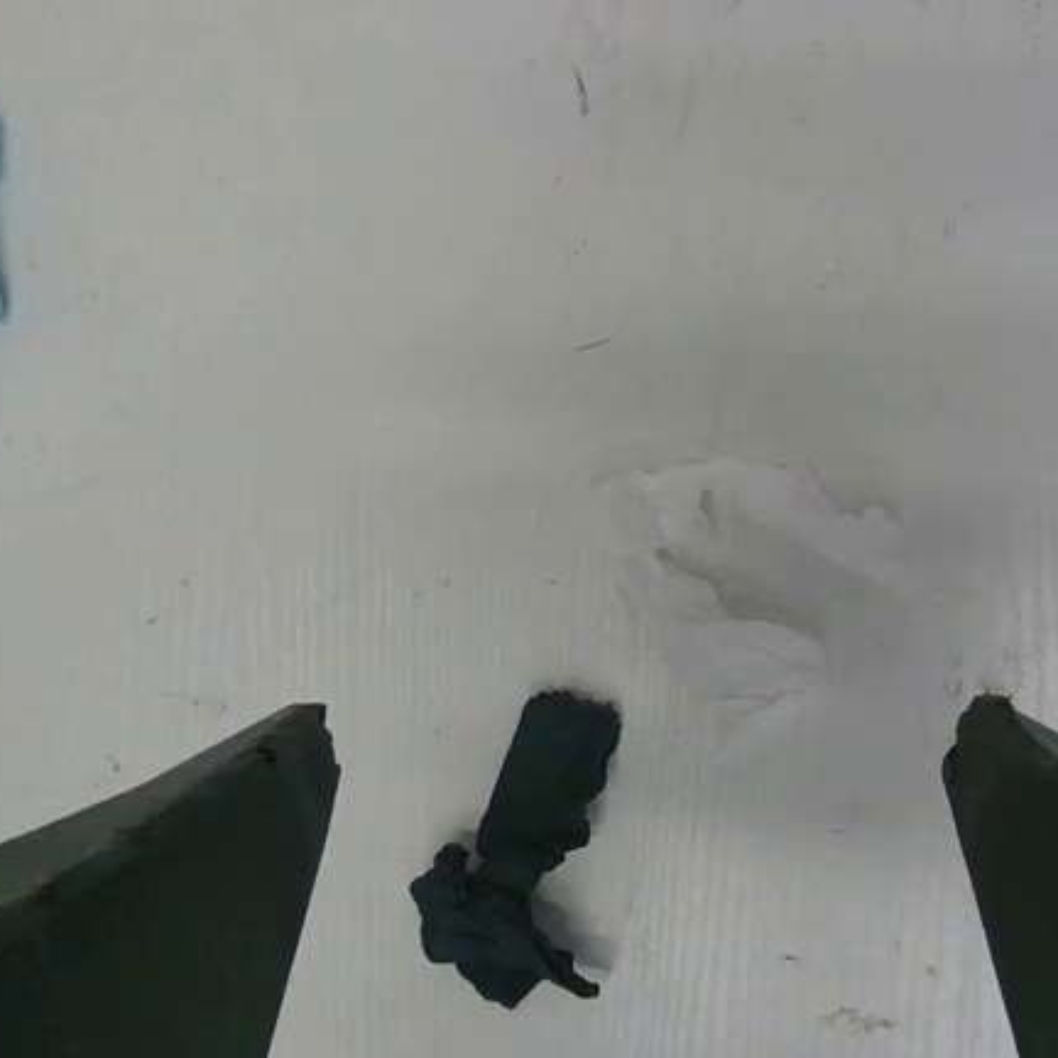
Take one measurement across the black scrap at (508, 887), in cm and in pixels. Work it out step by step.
True size ≈ 8.3 cm
Opposite edges: (499, 1002), (522, 709)
Size in the image = sqrt((522 - 499)^2 + (1002 - 709)^2) = 294 px
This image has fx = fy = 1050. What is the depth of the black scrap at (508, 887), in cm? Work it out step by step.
Depth = focal length * true size / size in the image = 1050 * 8.3 / 294 = 29.6 cm
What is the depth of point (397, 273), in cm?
29.9
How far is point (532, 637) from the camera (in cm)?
29.5
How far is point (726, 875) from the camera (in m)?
0.29
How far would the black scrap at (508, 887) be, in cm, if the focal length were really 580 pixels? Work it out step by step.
Depth = focal length * true size / size in the image = 580 * 8.3 / 294 = 16.4 cm
